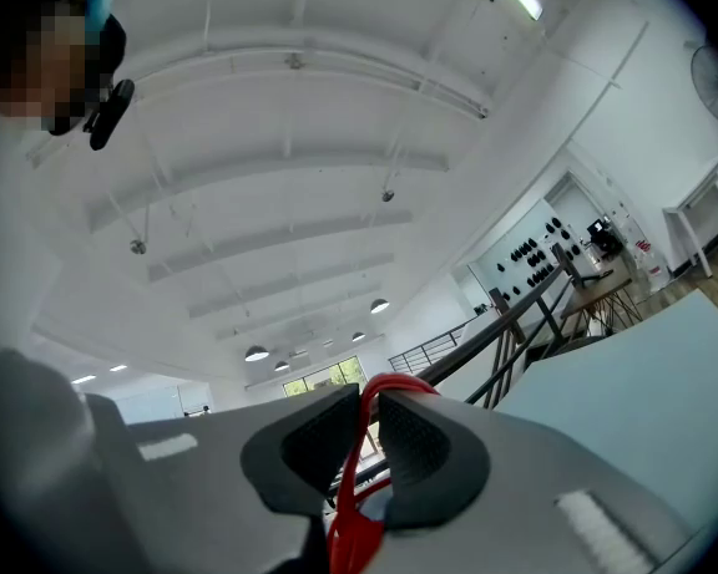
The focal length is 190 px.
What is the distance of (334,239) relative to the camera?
383.4cm

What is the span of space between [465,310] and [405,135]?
3857mm

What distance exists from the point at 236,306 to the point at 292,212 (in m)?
2.66

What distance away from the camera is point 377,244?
4583mm

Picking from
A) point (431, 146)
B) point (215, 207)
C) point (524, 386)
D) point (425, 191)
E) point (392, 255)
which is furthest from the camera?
point (392, 255)

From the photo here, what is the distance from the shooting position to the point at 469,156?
2.78 m

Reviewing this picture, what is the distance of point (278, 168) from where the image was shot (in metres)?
2.06

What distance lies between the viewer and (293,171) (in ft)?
7.68

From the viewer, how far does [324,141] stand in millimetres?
2093

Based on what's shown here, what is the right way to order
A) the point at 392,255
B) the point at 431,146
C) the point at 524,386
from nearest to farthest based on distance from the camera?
the point at 524,386 → the point at 431,146 → the point at 392,255

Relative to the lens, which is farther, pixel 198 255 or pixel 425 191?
pixel 425 191

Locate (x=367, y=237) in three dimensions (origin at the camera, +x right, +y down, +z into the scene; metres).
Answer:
(0.178, -1.131, 4.178)

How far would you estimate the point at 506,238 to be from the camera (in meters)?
4.12

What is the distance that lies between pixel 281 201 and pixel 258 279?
189.2 centimetres

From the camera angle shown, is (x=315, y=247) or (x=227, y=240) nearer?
(x=227, y=240)

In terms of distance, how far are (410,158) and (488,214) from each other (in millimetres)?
1693

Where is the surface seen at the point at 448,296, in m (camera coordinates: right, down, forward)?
(2.270, 0.250, 4.493)

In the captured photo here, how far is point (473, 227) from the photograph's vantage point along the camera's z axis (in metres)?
3.20

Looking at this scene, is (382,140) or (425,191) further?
(425,191)

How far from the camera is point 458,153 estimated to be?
9.487 ft

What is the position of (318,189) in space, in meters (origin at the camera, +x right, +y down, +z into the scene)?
(-0.652, -1.544, 2.787)

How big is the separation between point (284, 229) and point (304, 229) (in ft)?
1.22

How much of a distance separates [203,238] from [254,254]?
953 mm
